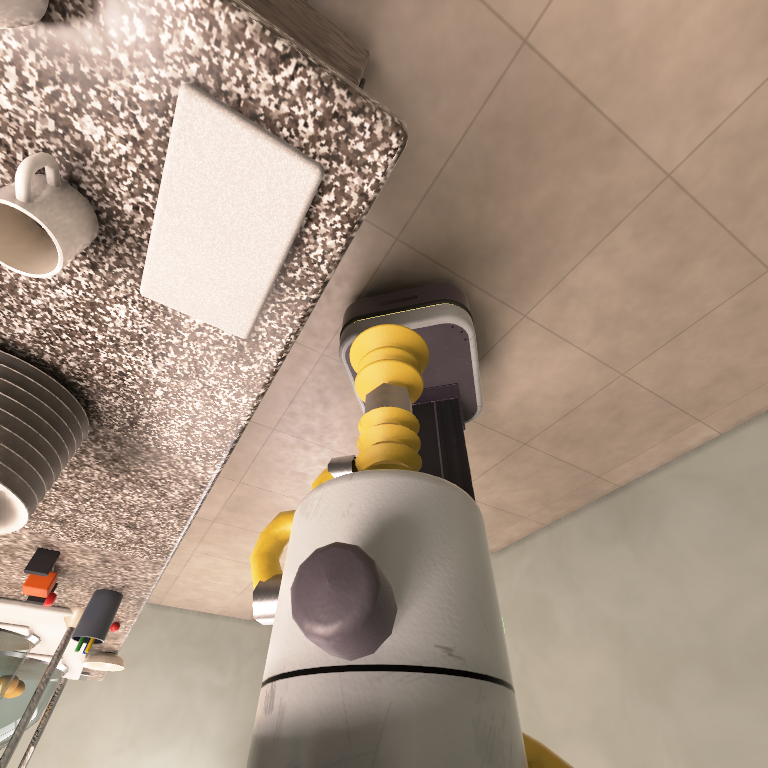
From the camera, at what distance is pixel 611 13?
3.154 feet

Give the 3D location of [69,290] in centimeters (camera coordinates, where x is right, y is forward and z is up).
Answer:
(-40.0, 50.4, 11.9)

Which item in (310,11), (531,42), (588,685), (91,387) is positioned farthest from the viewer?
(588,685)

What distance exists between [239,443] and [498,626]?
2269 mm

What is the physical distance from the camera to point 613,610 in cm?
219.1

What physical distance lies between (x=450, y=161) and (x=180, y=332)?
0.998m

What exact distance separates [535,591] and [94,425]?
2.809 m

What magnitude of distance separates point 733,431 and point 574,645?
4.817 ft

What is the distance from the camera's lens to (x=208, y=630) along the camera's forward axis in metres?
4.131

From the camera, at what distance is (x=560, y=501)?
2.552 m

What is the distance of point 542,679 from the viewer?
93.96 inches

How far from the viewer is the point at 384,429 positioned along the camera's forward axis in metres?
0.094

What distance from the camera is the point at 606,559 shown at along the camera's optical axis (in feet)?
7.645

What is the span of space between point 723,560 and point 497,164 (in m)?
2.053

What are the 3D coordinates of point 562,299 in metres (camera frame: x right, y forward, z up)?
(0.681, 1.515, 0.323)

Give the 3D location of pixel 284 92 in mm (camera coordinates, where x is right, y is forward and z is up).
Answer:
(-90, 359, 264)

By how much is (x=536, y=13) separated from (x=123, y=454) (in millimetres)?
1361

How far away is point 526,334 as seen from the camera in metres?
1.632

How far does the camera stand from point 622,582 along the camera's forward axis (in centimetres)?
220.6

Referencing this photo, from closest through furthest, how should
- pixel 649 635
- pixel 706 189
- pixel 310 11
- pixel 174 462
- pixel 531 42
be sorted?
pixel 174 462
pixel 310 11
pixel 531 42
pixel 706 189
pixel 649 635

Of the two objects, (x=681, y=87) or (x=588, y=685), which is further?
(x=588, y=685)

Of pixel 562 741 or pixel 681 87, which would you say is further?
pixel 562 741

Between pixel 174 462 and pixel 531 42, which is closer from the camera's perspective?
pixel 174 462
